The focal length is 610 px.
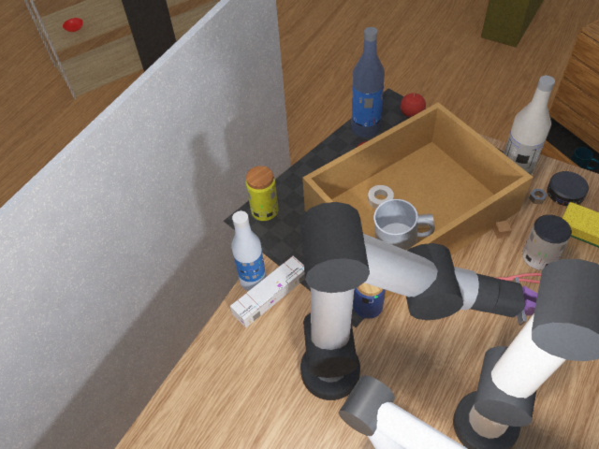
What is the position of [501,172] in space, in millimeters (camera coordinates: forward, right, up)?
(1410, 458, 118)

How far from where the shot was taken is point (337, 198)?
4.883 feet

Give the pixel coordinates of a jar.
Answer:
[262,193]

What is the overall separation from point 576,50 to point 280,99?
110.4cm

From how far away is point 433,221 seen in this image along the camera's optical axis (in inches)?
56.48

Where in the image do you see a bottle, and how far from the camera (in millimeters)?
(247, 253), 1234 millimeters

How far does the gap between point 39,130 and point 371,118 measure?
1776 mm

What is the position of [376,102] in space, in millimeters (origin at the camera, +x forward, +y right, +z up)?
(1518, 190, 300)

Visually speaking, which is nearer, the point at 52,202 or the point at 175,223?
the point at 52,202

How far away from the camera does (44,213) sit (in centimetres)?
117.7

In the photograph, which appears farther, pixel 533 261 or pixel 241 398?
pixel 533 261

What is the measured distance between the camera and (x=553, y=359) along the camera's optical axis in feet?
2.70

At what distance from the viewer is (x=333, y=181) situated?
1441 millimetres

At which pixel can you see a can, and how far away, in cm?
[546,241], 126.6 cm

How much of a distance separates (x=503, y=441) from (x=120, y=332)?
0.97 metres

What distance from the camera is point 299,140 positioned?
8.503 ft

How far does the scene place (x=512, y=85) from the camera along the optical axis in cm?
272.6

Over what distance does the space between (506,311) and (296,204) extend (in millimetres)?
601

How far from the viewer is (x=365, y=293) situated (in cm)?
121.4

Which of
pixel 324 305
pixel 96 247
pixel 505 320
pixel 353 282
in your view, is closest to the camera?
pixel 353 282
